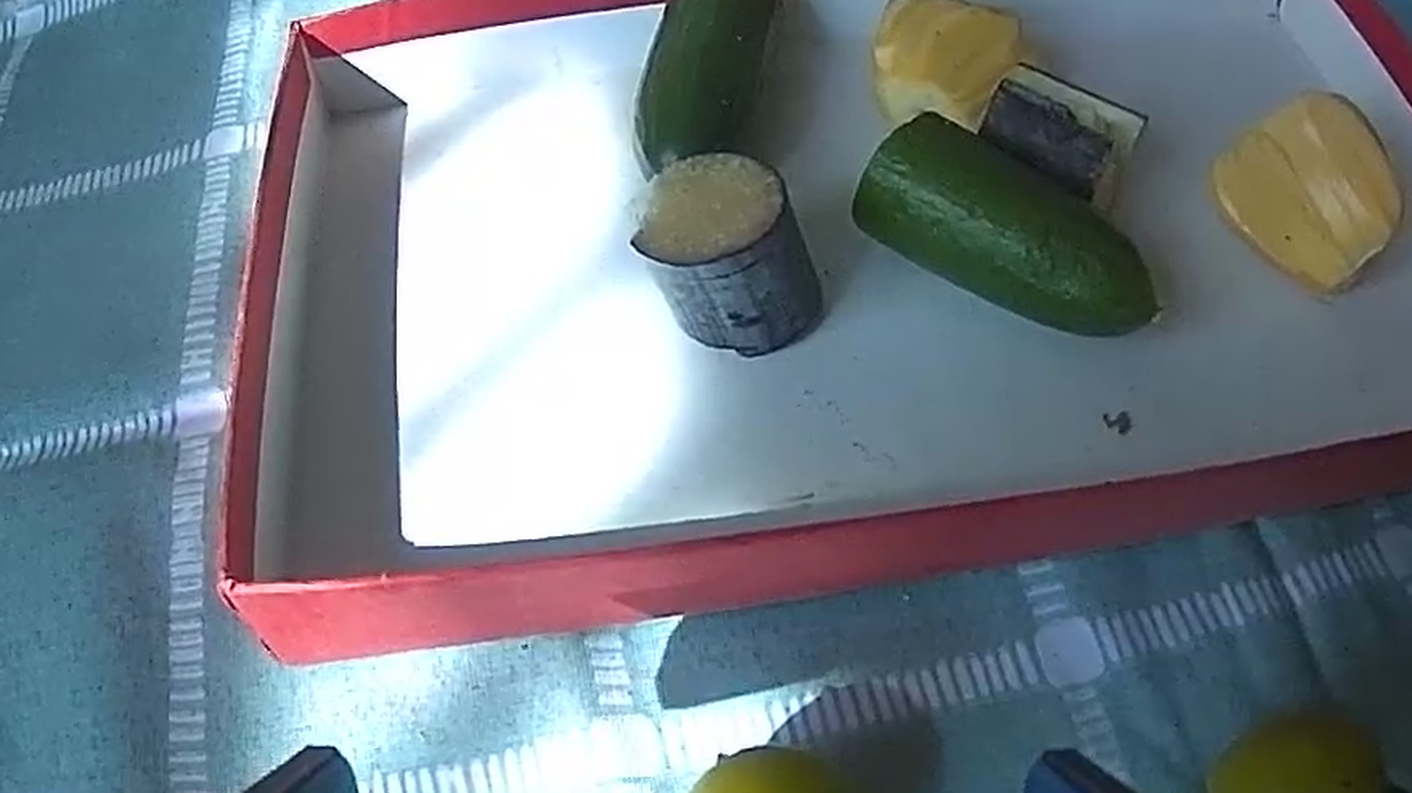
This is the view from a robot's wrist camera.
From the lens, the small cucumber at x=940, y=196 is about 260 mm away.
Taking its longest dimension, the small cucumber at x=940, y=196 measures about 73 mm.
The red-rimmed white tray appears at a camera distance of 266 mm.
